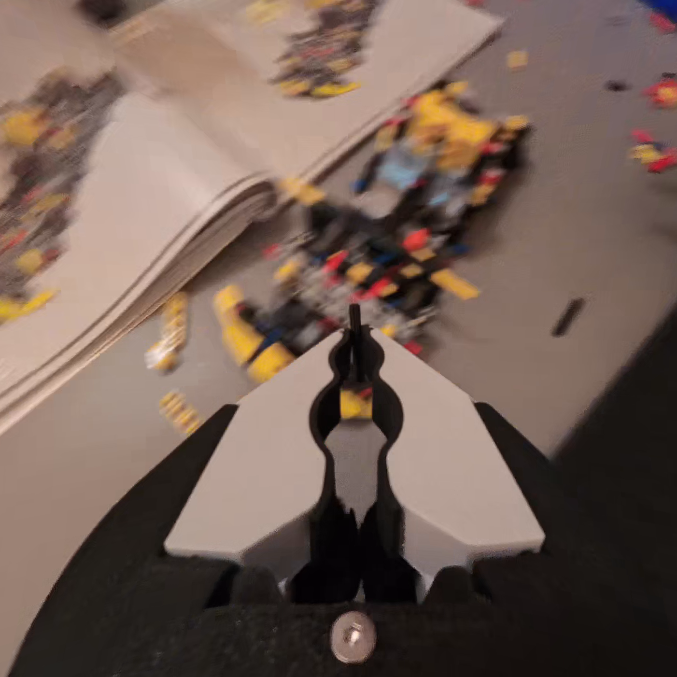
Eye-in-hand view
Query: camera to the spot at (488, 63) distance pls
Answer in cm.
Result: Estimated at 32.6 cm.
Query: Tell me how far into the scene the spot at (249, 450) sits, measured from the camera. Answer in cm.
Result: Close to 8.2 cm.
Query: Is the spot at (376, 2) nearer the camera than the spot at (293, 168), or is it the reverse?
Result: The closer one is the spot at (293, 168).
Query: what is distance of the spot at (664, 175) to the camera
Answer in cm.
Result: About 29.2 cm from the camera.
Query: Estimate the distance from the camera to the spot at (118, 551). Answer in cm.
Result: That's 6.3 cm.
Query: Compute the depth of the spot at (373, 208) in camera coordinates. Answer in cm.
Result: Its depth is about 23.6 cm.
